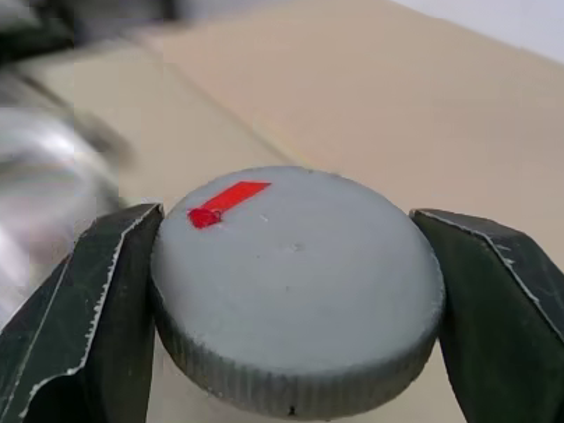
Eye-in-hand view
The scene depth at the spot at (310, 275) is 8.7 cm.
The spot at (246, 296) and the lid at (295, 288) sit about 0.8 cm from each other.
Seen from the camera, the spot at (468, 298) lies at a depth of 8.2 cm.
The estimated depth of the spot at (261, 215) from the camera is 9.8 cm.
The range from the camera to the lid at (295, 288) is 8.4 cm.
The picture puts the spot at (356, 296) at a depth of 8.4 cm.
